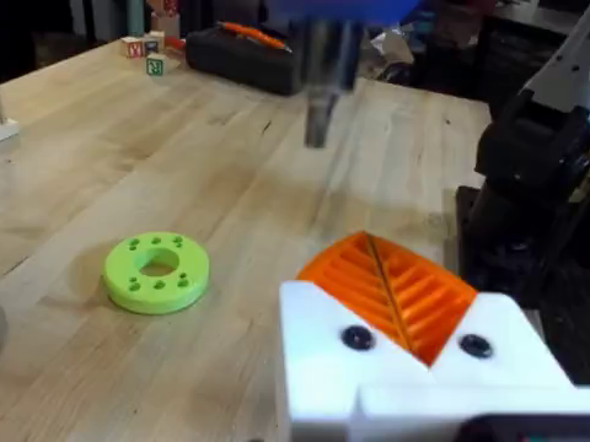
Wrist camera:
The flat green disc near (157, 270) — depth?
390 mm

am i right that the point at (32, 305) is further from camera than the point at (218, 262)
no

Distance of the point at (167, 186) from the lens?
509 mm

please estimate depth for the point at (212, 59)
821 mm

The point at (510, 62) vs the point at (290, 155), which is nearer the lens?
the point at (290, 155)

Check whether the distance from the camera to the point at (180, 187) is below 900 mm.
yes

Estimate, in the real 3D scene, the distance from the point at (180, 187) to the flat green disc near (157, 270).
147 mm

